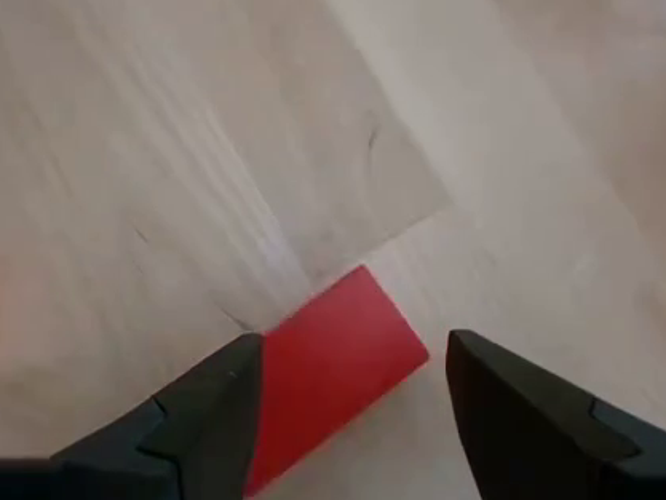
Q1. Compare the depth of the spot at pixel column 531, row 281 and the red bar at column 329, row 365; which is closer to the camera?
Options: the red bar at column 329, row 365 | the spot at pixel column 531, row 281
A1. the red bar at column 329, row 365

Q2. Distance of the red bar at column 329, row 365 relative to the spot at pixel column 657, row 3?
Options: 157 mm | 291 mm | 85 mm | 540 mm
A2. 157 mm

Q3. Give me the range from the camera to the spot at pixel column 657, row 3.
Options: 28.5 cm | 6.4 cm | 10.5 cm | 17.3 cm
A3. 17.3 cm

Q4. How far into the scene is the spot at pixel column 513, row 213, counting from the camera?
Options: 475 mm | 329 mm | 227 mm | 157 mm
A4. 157 mm

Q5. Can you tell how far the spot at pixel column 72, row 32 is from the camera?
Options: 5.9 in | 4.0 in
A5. 5.9 in

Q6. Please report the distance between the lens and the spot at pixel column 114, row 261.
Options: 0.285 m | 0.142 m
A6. 0.142 m

